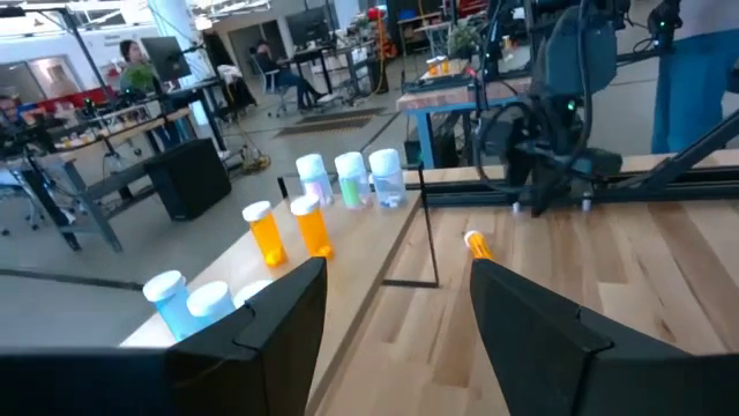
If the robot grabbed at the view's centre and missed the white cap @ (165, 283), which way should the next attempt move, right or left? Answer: Left.
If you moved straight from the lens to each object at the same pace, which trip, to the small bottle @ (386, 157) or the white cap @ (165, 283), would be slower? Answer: The small bottle.
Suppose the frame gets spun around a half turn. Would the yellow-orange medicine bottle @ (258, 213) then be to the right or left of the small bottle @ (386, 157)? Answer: Right.
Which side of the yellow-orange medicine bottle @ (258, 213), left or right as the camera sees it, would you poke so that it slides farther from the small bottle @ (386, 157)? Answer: Right.
